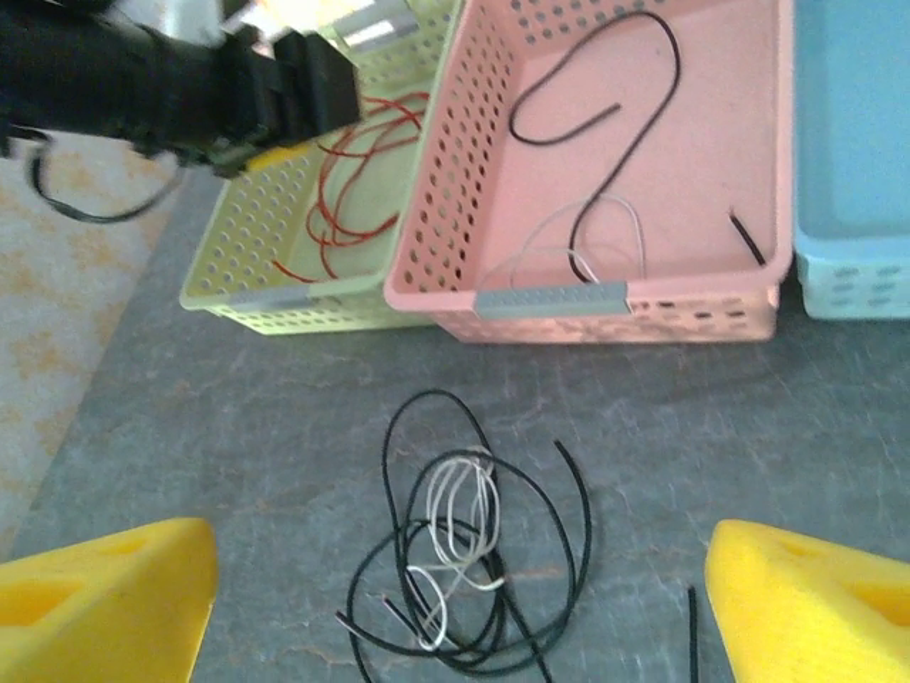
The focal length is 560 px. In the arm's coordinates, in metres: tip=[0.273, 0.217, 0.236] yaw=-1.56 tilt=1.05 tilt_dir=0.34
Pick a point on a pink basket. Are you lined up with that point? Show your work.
Pink basket: at (485, 224)
Spot straight below the gripper: (691, 609)
Error right in the image ≈ -0.094 m
Error up in the image ≈ 0.263 m
Image right, in the arm's axes = (cos(yaw), sin(yaw)) = (cos(-1.56), sin(-1.56)) = (0.011, -1.000)
Image up, in the arm's axes = (-sin(yaw), cos(yaw)) = (1.000, 0.011)
Move = error right × image right + error up × image up = -0.094 × (0.011, -1.000) + 0.263 × (1.000, 0.011) = (0.262, 0.097) m
Goal = tip + move = (0.273, 0.217) + (0.262, 0.097) = (0.535, 0.314) m
Length of the move = √(0.262² + 0.097²) = 0.279 m
Lined up (within 0.02 m)? 0.279 ≥ 0.02, so no
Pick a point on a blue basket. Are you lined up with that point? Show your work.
Blue basket: at (850, 41)
Spot straight below the gripper: (691, 609)
Error right in the image ≈ 0.155 m
Error up in the image ≈ 0.310 m
Image right, in the arm's axes = (cos(yaw), sin(yaw)) = (cos(-1.56), sin(-1.56)) = (0.011, -1.000)
Image up, in the arm's axes = (-sin(yaw), cos(yaw)) = (1.000, 0.011)
Move = error right × image right + error up × image up = 0.155 × (0.011, -1.000) + 0.310 × (1.000, 0.011) = (0.312, -0.152) m
Goal = tip + move = (0.273, 0.217) + (0.312, -0.152) = (0.585, 0.065) m
Length of the move = √(0.312² + (-0.152)²) = 0.347 m
Lined up (within 0.02 m)? 0.347 ≥ 0.02, so no
